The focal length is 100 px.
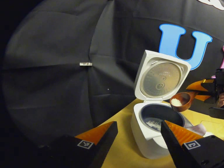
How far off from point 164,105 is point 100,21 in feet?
2.63

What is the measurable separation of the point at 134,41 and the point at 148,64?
380 millimetres

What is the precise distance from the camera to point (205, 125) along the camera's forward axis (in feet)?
1.14

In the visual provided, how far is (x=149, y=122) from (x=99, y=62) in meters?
0.60

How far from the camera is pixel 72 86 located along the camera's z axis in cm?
65.4

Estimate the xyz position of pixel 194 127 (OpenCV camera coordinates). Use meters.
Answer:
(0.272, 0.188, 0.199)

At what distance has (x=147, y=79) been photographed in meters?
0.35

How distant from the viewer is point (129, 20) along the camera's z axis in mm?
531

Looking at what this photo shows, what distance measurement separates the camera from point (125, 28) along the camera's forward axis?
1.910 feet

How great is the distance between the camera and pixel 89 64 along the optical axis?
2.267 ft

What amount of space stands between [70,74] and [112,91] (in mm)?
405

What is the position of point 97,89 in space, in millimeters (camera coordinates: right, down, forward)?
(-128, 56, 802)

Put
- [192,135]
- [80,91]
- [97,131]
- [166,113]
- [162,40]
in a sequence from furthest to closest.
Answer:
1. [80,91]
2. [162,40]
3. [166,113]
4. [97,131]
5. [192,135]

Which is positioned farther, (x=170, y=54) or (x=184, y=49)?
(x=170, y=54)

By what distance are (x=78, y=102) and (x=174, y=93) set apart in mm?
682

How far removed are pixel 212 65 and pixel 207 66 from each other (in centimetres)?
3.6

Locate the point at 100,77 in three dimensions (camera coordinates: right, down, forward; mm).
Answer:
(-101, -56, 777)

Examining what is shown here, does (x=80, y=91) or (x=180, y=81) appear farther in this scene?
(x=80, y=91)

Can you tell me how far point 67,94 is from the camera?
2.070ft

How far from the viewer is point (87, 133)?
10.7 centimetres

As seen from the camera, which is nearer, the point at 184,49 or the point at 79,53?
the point at 184,49

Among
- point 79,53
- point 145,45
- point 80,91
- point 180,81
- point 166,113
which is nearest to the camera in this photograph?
point 180,81

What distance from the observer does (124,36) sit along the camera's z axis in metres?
0.61
